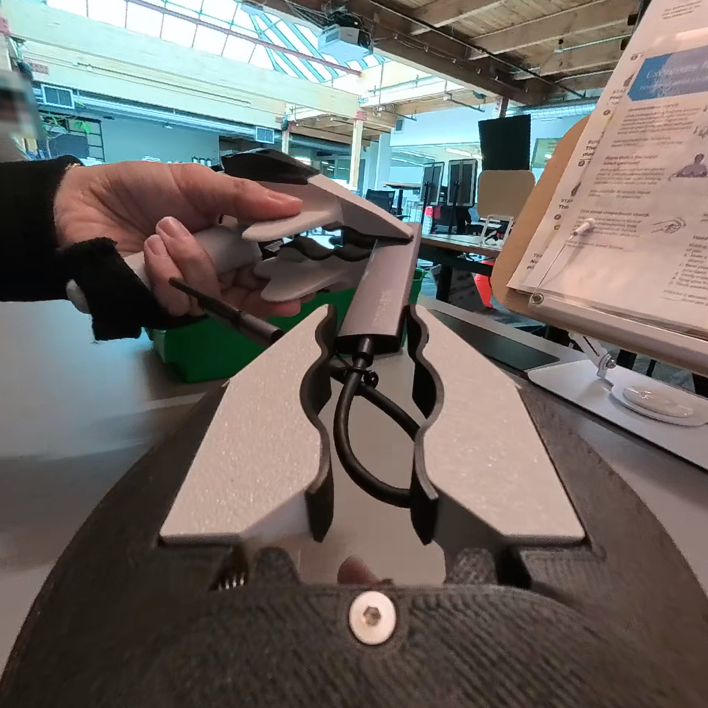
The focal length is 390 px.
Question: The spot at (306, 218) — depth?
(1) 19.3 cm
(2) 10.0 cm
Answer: 1

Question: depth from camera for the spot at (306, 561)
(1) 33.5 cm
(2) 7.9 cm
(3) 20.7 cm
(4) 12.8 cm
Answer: 3

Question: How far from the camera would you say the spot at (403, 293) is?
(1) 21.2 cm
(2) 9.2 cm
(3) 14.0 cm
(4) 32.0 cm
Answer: 3

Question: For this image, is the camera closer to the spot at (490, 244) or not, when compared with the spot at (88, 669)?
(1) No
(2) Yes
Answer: 1

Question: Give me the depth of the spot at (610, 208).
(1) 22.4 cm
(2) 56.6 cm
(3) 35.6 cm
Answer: 3

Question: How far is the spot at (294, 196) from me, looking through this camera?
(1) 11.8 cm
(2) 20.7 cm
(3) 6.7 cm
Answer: 2

